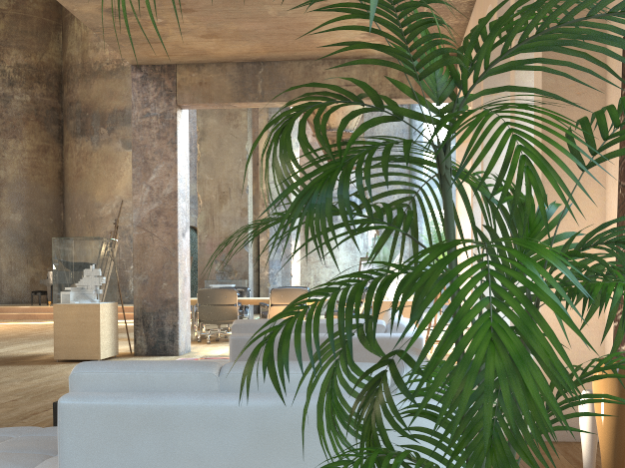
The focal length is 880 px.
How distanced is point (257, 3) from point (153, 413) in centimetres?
709

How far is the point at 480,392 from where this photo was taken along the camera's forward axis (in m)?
1.60

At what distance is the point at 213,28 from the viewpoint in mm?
10124

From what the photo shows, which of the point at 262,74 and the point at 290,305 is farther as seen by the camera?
the point at 262,74

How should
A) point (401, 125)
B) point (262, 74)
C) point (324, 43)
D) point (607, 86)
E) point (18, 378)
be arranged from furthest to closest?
point (401, 125) > point (262, 74) > point (324, 43) > point (18, 378) > point (607, 86)

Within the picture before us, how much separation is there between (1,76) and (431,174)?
23932mm

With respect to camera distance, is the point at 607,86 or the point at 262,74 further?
the point at 262,74

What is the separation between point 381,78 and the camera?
453 inches

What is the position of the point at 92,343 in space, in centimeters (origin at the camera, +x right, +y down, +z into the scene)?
(-271, 135, 1070)

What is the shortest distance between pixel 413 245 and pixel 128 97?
24.1 metres

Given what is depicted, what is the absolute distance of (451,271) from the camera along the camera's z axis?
1500 mm

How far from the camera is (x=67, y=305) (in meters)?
10.7

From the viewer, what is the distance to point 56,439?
11.2 ft

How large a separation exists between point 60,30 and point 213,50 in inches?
721

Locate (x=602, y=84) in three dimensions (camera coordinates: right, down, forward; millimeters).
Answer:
(1750, -897, 5420)

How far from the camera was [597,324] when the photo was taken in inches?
210

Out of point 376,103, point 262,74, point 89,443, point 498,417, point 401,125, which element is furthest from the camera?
point 401,125

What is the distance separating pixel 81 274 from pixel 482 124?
4280 cm

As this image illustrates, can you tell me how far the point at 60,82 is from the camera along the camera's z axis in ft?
90.4

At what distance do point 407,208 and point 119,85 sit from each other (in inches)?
955

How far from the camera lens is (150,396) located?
284 cm

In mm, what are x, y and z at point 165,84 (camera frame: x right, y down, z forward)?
(-1942, -1960, 11735)
